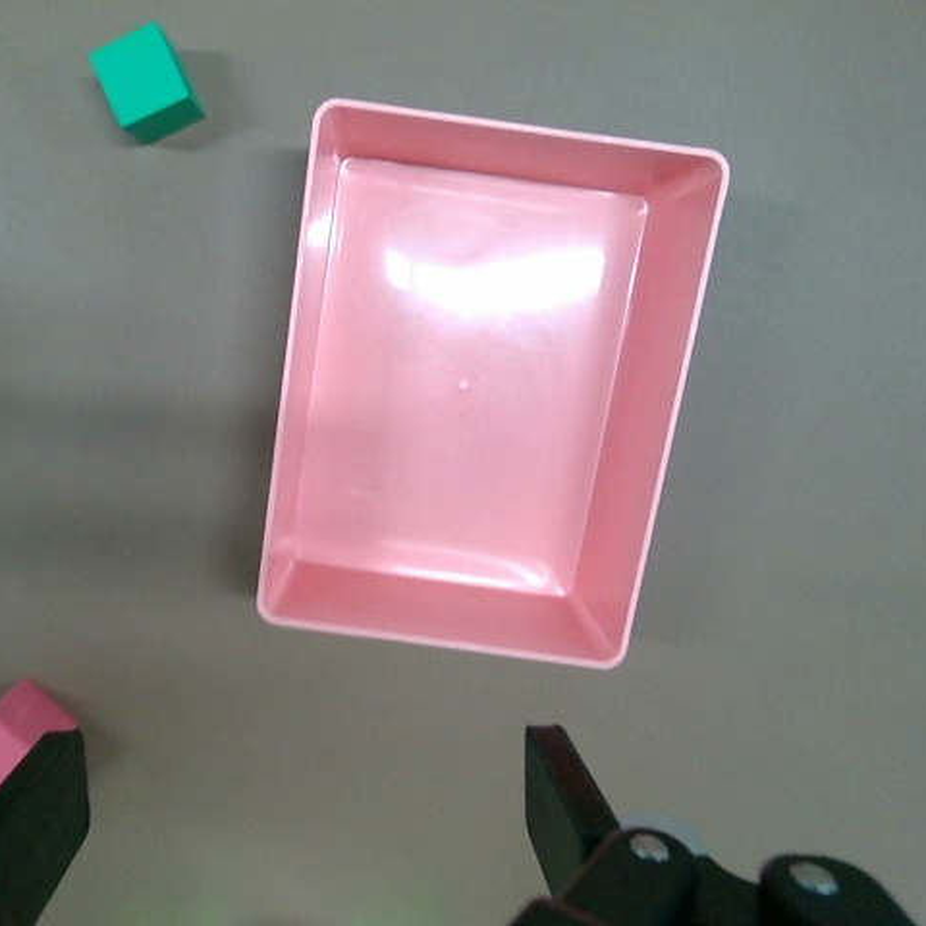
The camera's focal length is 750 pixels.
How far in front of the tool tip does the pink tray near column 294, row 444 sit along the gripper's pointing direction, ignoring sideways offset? 14.0 inches
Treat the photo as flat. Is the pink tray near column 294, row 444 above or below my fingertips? above
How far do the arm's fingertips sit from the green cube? 17.7 inches
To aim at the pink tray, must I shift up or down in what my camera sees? up
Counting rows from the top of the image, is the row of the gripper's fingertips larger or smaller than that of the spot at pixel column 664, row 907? smaller
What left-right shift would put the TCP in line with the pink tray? left by 1.1 inches
